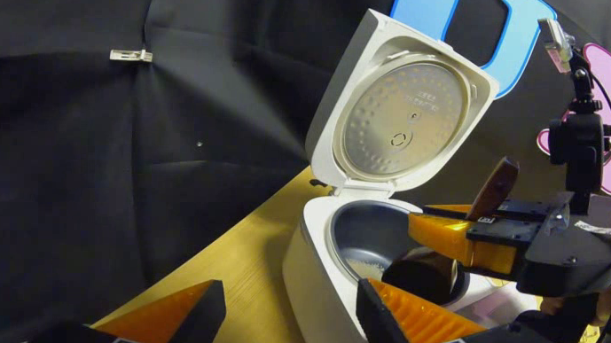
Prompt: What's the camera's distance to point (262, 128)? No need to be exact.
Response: 712 millimetres.

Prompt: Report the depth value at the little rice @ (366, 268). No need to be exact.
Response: 413 millimetres.

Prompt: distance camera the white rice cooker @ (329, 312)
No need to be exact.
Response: 242 millimetres.

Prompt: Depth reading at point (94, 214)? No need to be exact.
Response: 518 millimetres.

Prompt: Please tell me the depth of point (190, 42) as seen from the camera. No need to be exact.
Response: 528 millimetres.

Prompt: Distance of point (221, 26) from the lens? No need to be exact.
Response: 542 millimetres.

